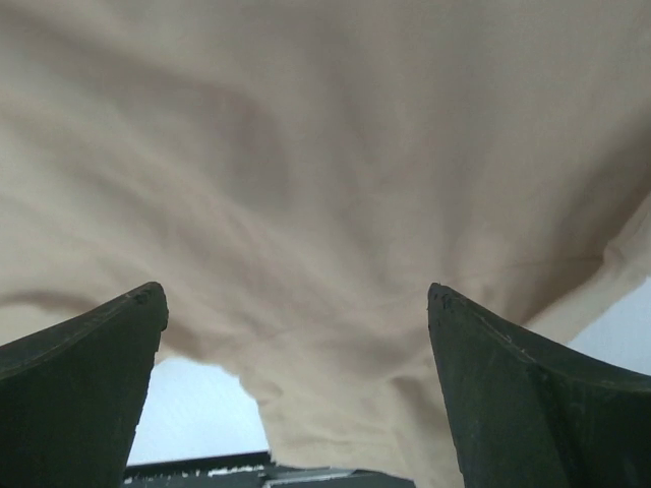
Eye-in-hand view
Query: Tell me the distance between the camera and the surface at (206, 182). Use cm.
Result: about 17.5 centimeters
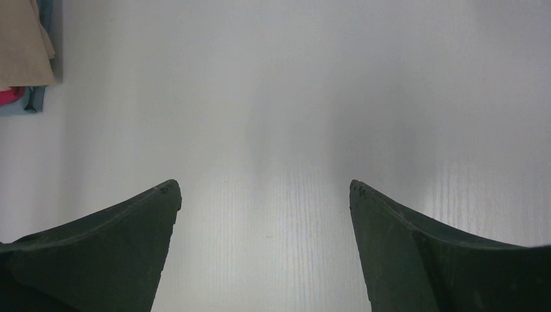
Query: Tell me the distance between the camera and the surface at (175, 69). Use cm.
Result: about 33.7 centimeters
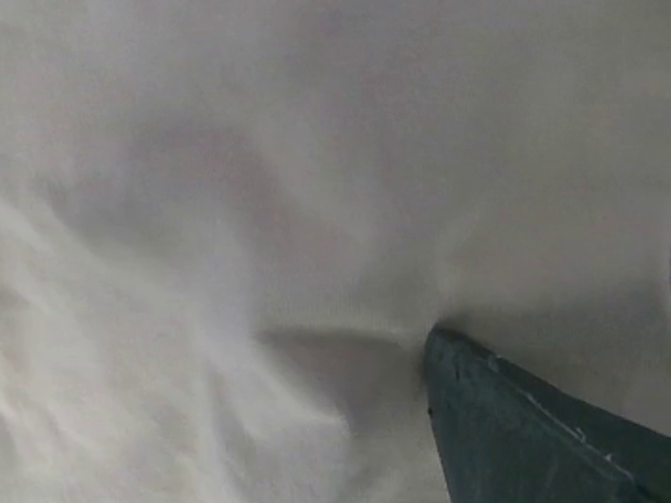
Query: Tell me the distance between the camera and the surface at (146, 238). Use cm.
Result: about 15.6 centimeters
